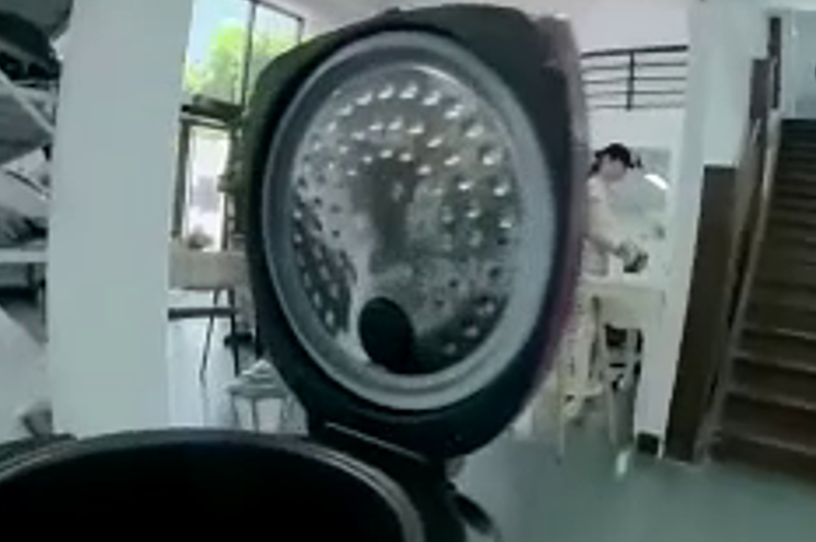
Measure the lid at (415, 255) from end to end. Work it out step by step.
Real span ≈ 26.3 cm
Endpoints: (415, 12), (415, 452)
Span in the image = 452 − 12 = 440 px
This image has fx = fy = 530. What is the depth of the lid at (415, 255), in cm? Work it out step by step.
Depth = focal length × real span ÷ span in the image = 530 × 26.3 ÷ 440 = 31.7 cm
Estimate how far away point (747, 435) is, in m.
2.19
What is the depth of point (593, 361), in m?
2.53
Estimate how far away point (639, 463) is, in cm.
216.6
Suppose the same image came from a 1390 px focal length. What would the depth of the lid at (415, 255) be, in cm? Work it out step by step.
Depth = focal length × real span ÷ span in the image = 1390 × 26.3 ÷ 440 = 83.1 cm
